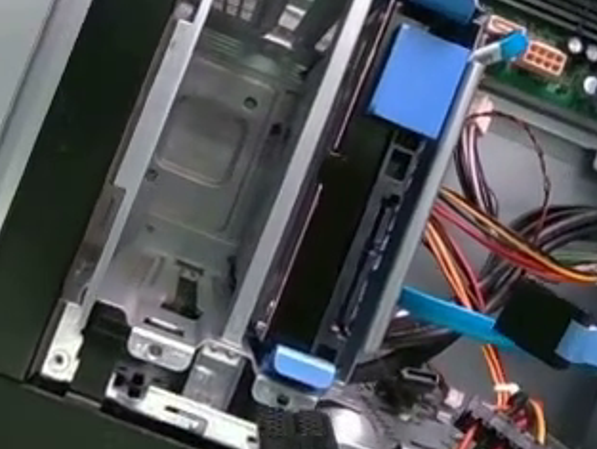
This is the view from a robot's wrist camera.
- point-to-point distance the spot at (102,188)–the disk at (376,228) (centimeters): 8
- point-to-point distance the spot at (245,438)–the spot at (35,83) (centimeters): 22
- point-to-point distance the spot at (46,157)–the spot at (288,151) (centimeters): 7
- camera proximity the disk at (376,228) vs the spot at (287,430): spot at (287,430)
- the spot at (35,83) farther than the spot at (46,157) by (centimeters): 17
